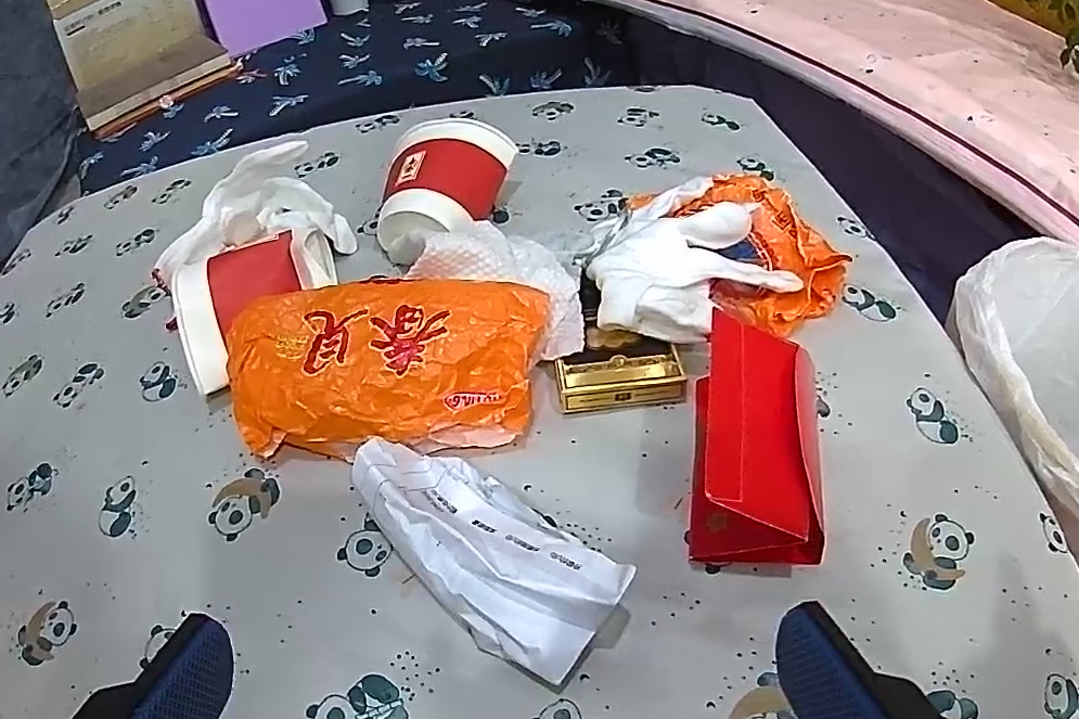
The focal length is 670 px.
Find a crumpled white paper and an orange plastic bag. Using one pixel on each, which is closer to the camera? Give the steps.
Crumpled white paper: pixel (498, 554), depth ≈ 22.2 cm
Orange plastic bag: pixel (379, 364), depth ≈ 27.8 cm
Comparison: 22.2 < 27.8
Closer: crumpled white paper
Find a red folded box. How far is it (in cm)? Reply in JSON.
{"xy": [758, 451], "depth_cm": 22.1}
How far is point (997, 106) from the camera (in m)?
0.418
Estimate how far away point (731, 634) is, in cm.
21.9
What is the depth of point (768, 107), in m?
0.704
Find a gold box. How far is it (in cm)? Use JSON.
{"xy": [619, 375], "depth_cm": 28.3}
